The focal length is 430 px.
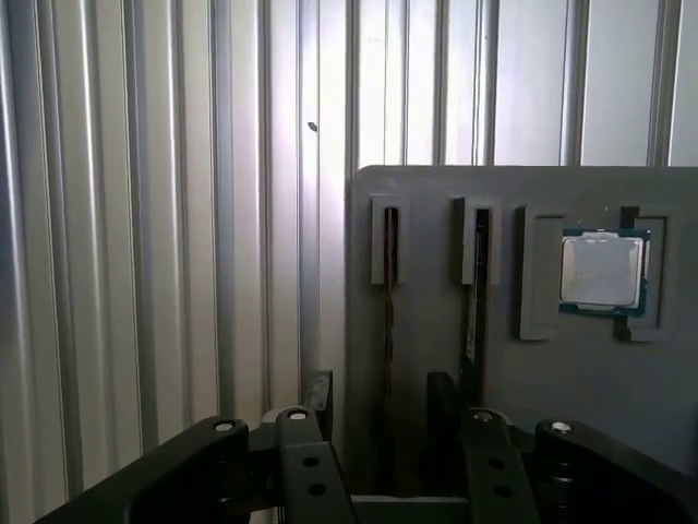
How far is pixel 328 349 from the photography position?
20.6 centimetres

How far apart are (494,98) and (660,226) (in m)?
0.09

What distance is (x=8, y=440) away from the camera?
21.6cm

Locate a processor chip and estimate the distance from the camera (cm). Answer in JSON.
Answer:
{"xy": [601, 270], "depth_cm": 18.2}

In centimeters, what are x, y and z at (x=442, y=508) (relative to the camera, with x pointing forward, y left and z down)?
(7.8, -1.7, 4.4)

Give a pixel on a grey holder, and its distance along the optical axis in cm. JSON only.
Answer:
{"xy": [437, 361], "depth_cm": 19.6}

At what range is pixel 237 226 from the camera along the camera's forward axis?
20.1 centimetres

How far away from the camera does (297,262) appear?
7.95 inches

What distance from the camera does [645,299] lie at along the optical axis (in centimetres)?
18.0

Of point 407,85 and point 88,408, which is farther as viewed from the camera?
point 88,408

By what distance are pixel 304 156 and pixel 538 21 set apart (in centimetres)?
11.9

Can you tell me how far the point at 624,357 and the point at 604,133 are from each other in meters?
0.10

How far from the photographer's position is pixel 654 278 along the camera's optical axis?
18.1 cm

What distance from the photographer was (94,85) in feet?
0.64

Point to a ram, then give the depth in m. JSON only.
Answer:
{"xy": [388, 296], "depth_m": 0.189}

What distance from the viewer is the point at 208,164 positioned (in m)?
0.20

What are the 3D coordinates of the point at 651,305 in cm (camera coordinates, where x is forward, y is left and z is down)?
(18.3, -12.9, 1.6)

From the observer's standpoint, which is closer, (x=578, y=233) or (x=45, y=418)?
(x=578, y=233)

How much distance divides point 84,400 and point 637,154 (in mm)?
287
